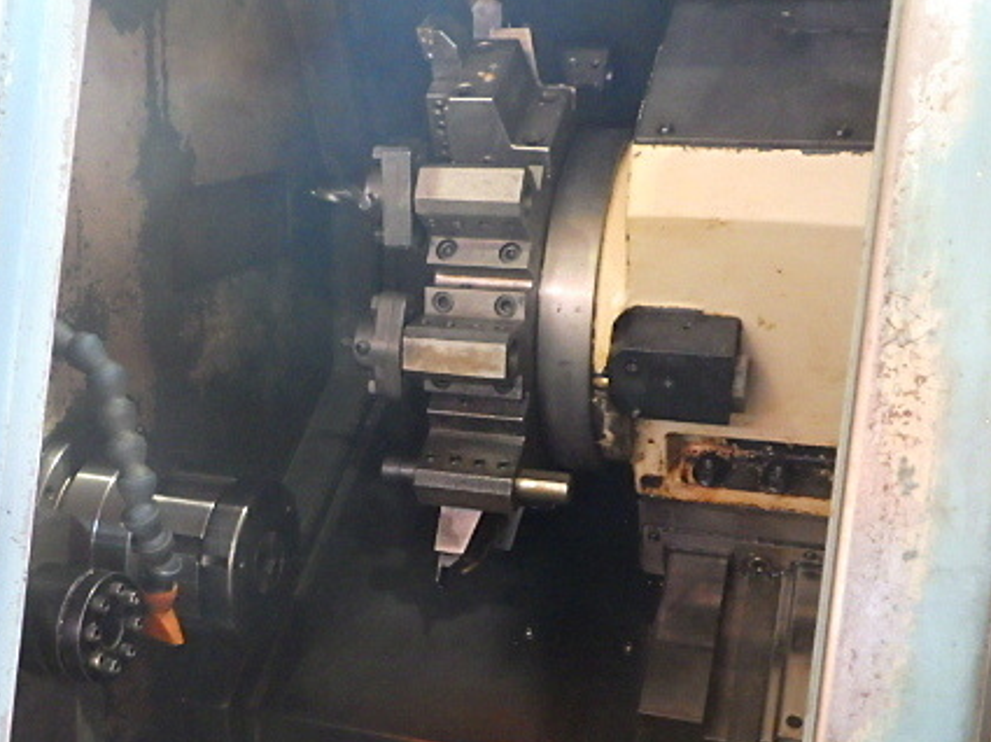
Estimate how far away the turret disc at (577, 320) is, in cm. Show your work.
Endpoints: (590, 130), (562, 466)
Real span ≈ 30.6 cm
Span in pixels = √((590 - 562)² + (466 - 130)²) = 337 px
Focal length ≈ 1210 px
Depth = focal length × real span / span in pixels = 1210 × 30.6 / 337 = 109.9 cm
